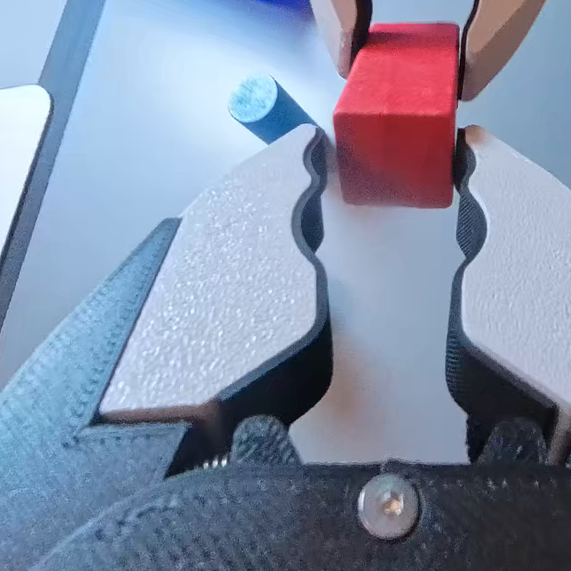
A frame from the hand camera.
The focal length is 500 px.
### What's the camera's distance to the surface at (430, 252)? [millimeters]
256 mm

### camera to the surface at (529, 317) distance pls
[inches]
2.8 in

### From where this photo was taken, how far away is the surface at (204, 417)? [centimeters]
7.1 cm

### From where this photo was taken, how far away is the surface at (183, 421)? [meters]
0.071 m

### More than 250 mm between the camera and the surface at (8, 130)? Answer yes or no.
yes

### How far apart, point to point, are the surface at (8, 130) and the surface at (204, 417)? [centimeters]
43.5 cm

